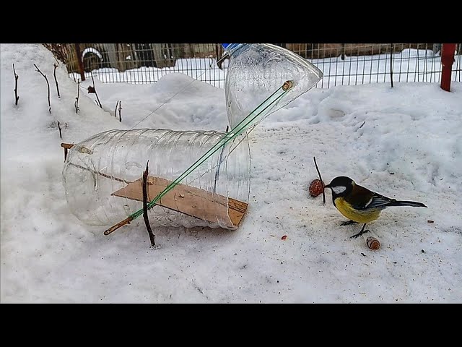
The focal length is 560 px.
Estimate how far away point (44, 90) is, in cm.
91.5
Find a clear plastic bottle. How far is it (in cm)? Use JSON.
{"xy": [165, 162], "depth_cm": 80.2}
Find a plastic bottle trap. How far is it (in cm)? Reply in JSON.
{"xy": [186, 156], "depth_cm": 80.9}
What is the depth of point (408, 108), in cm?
105.6
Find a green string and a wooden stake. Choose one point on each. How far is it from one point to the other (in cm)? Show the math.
Green string: at (223, 142), depth ~ 76.7 cm
Wooden stake: at (145, 207), depth ~ 73.7 cm
Gap in the image plane ~ 13.3 cm
Depth gap = 76.7 - 73.7 = 3.0 cm
Straight-line distance = sqrt(gap in the image plane**2 + depth gap**2) = sqrt(13.3**2 + 3.0**2) = 13.6 cm
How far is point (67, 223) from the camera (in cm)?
74.6
